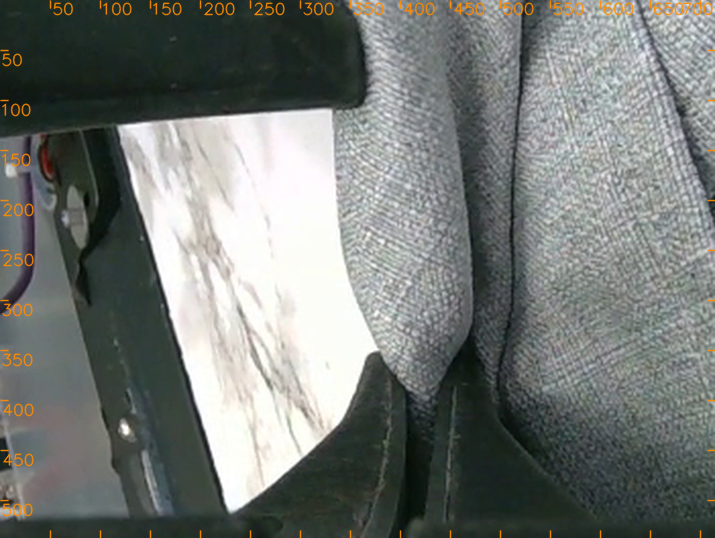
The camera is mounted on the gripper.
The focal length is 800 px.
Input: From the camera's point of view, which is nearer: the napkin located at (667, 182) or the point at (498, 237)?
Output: The napkin located at (667, 182)
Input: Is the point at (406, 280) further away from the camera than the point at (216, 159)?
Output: No
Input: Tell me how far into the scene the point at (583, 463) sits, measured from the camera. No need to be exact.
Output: 122 millimetres
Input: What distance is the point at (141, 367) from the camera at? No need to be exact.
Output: 369 millimetres
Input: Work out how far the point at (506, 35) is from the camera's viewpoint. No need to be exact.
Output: 117 millimetres
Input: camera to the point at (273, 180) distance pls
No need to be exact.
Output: 225 millimetres
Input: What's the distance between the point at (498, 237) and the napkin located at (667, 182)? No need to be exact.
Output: 32 millimetres
